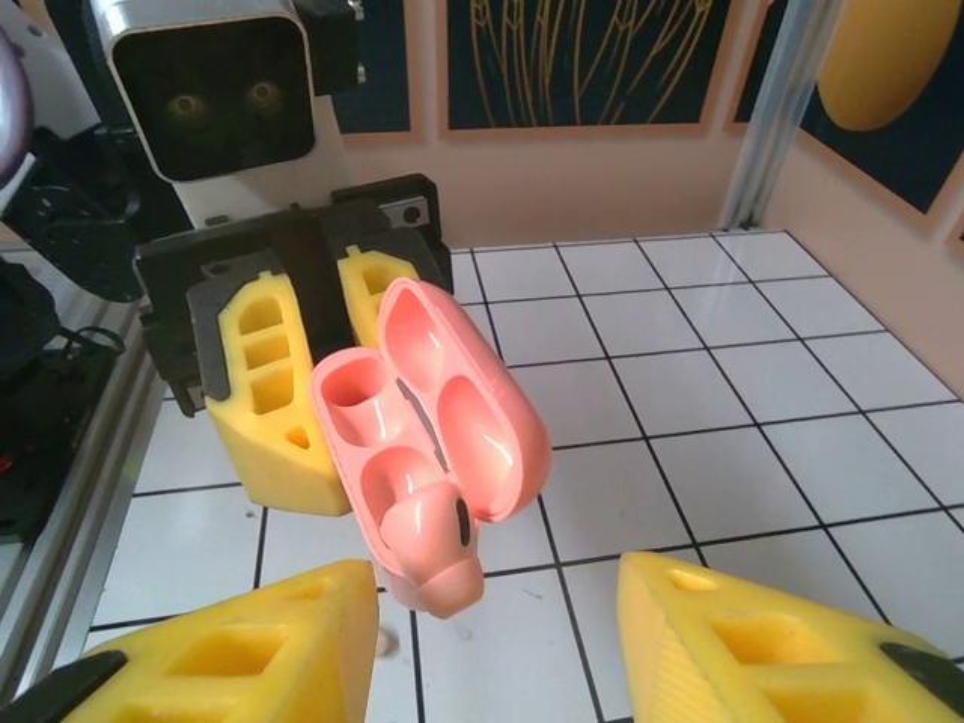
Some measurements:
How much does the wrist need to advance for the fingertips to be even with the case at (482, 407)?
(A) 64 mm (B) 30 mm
B
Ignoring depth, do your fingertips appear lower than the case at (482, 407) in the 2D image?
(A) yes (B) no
A
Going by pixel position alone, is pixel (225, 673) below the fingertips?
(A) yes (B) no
A
